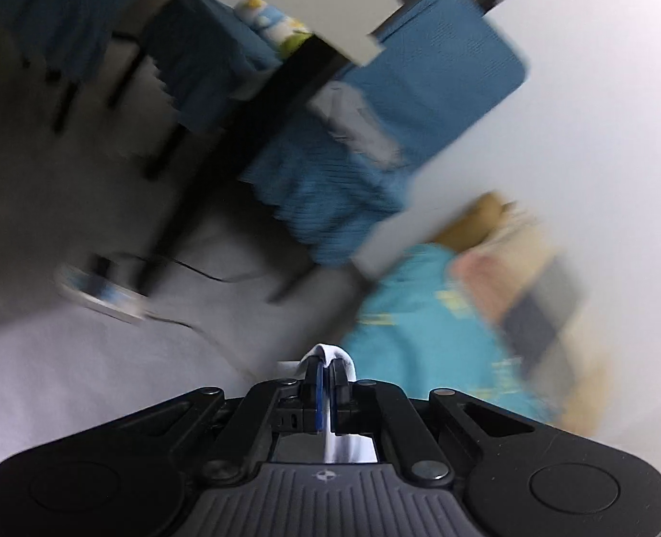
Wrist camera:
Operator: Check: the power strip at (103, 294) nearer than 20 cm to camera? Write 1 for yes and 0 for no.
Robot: 0
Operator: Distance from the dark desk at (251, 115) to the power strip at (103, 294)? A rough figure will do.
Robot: Approximately 41 cm.
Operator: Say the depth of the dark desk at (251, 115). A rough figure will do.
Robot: Approximately 43 cm.
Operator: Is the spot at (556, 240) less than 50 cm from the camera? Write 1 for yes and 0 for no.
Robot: 0
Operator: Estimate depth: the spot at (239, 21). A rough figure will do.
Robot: Approximately 69 cm.
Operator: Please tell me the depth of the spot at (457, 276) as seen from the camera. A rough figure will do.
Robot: Approximately 72 cm.
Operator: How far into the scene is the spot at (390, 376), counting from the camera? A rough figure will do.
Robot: Approximately 36 cm.
